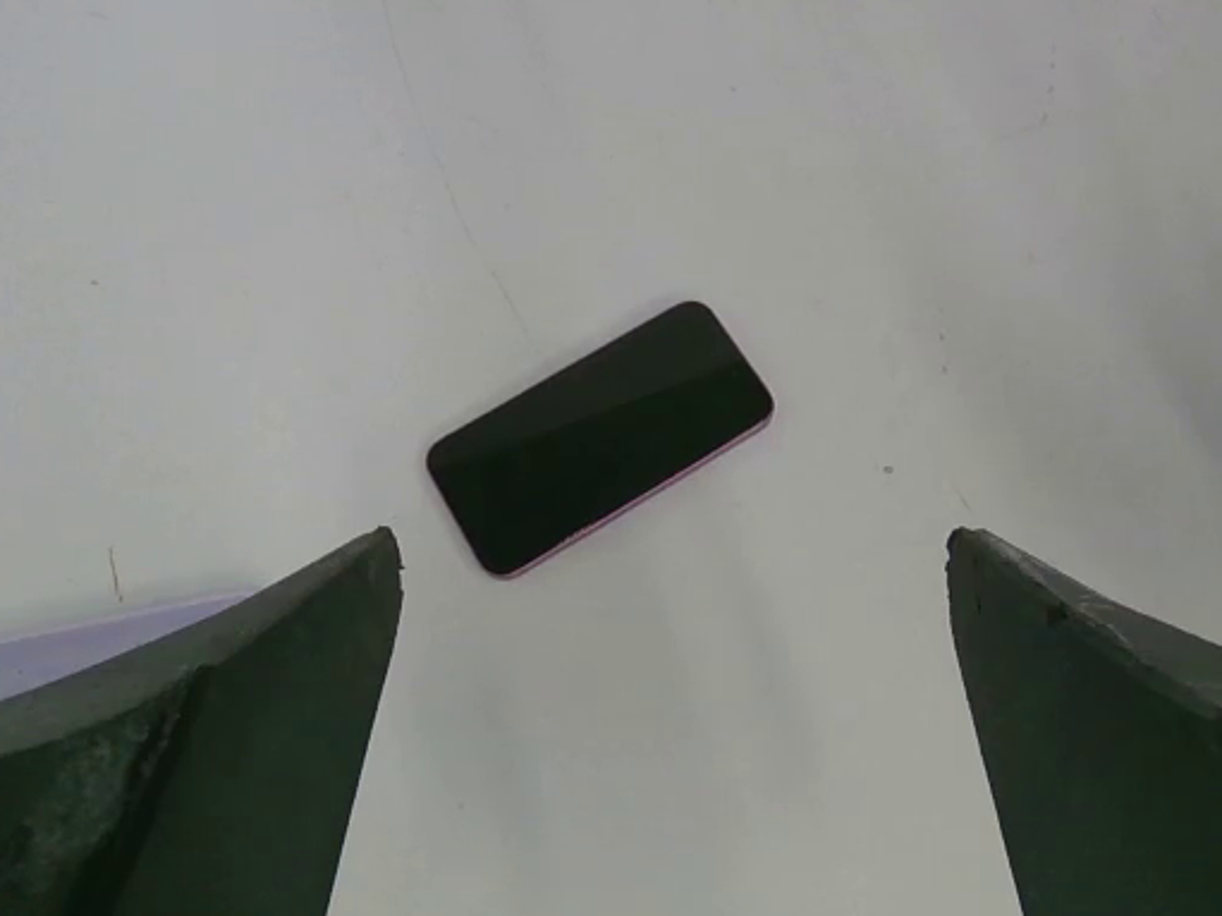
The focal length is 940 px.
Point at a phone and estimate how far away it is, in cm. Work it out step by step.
Location: (548, 467)
Edge pixels: (457, 519), (743, 354)
Span in pixels = sqrt((743 - 457)^2 + (519 - 354)^2) = 330 px
Physical span: about 14.7 cm
Distance = focal length * physical span / span in pixels = 940 * 14.7 / 330 = 41.9 cm
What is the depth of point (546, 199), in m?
0.46
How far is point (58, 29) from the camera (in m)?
0.49
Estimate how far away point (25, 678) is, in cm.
37.8
